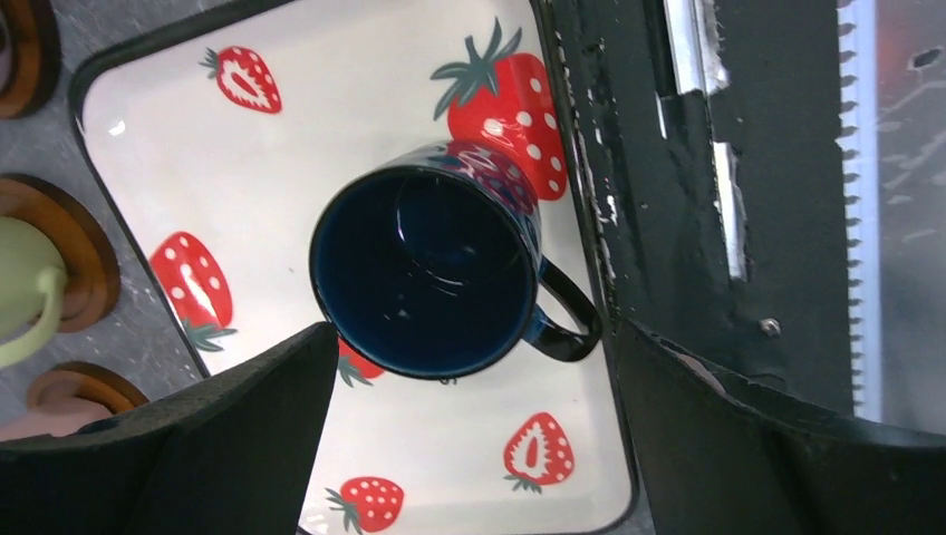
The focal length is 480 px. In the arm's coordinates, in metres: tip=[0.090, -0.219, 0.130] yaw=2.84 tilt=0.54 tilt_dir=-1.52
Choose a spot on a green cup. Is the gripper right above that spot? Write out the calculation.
Green cup: at (34, 278)
Spot straight below the gripper: (519, 223)
Error right in the image ~ -0.287 m
Error up in the image ~ -0.038 m
Image right, in the arm's axes = (cos(yaw), sin(yaw)) = (cos(2.84), sin(2.84)) = (-0.955, 0.297)
Image up, in the arm's axes = (-sin(yaw), cos(yaw)) = (-0.297, -0.955)
Move = error right * image right + error up * image up = -0.287 * (-0.955, 0.297) + (-0.038) * (-0.297, -0.955) = (0.285, -0.049) m
Goal = tip + move = (0.090, -0.219) + (0.285, -0.049) = (0.375, -0.268) m
Distance to move = sqrt(0.285**2 + (-0.049)**2) = 0.289 m
Lined up (within 0.02 m)? 0.289 >= 0.02, so no
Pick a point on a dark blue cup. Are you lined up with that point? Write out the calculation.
Dark blue cup: at (428, 264)
Spot straight below the gripper: (519, 223)
Error right in the image ~ -0.047 m
Error up in the image ~ -0.022 m
Image right, in the arm's axes = (cos(yaw), sin(yaw)) = (cos(2.84), sin(2.84)) = (-0.955, 0.297)
Image up, in the arm's axes = (-sin(yaw), cos(yaw)) = (-0.297, -0.955)
Move = error right * image right + error up * image up = -0.047 * (-0.955, 0.297) + (-0.022) * (-0.297, -0.955) = (0.051, 0.007) m
Goal = tip + move = (0.090, -0.219) + (0.051, 0.007) = (0.141, -0.212) m
Distance to move = sqrt(0.051**2 + 0.007**2) = 0.051 m
Lined up (within 0.02 m)? 0.051 >= 0.02, so no
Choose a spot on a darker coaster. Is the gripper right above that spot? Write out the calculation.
Darker coaster: at (37, 203)
Spot straight below the gripper: (519, 223)
Error right in the image ~ -0.297 m
Error up in the image ~ 0.002 m
Image right, in the arm's axes = (cos(yaw), sin(yaw)) = (cos(2.84), sin(2.84)) = (-0.955, 0.297)
Image up, in the arm's axes = (-sin(yaw), cos(yaw)) = (-0.297, -0.955)
Move = error right * image right + error up * image up = -0.297 * (-0.955, 0.297) + 0.002 * (-0.297, -0.955) = (0.283, -0.090) m
Goal = tip + move = (0.090, -0.219) + (0.283, -0.090) = (0.373, -0.309) m
Distance to move = sqrt(0.283**2 + (-0.090)**2) = 0.297 m
Lined up (within 0.02 m)? 0.297 >= 0.02, so no
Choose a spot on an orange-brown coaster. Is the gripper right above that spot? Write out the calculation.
Orange-brown coaster: at (80, 379)
Spot straight below the gripper: (519, 223)
Error right in the image ~ -0.316 m
Error up in the image ~ -0.131 m
Image right, in the arm's axes = (cos(yaw), sin(yaw)) = (cos(2.84), sin(2.84)) = (-0.955, 0.297)
Image up, in the arm's axes = (-sin(yaw), cos(yaw)) = (-0.297, -0.955)
Move = error right * image right + error up * image up = -0.316 * (-0.955, 0.297) + (-0.131) * (-0.297, -0.955) = (0.341, 0.031) m
Goal = tip + move = (0.090, -0.219) + (0.341, 0.031) = (0.431, -0.188) m
Distance to move = sqrt(0.341**2 + 0.031**2) = 0.342 m
Lined up (within 0.02 m)? 0.342 >= 0.02, so no
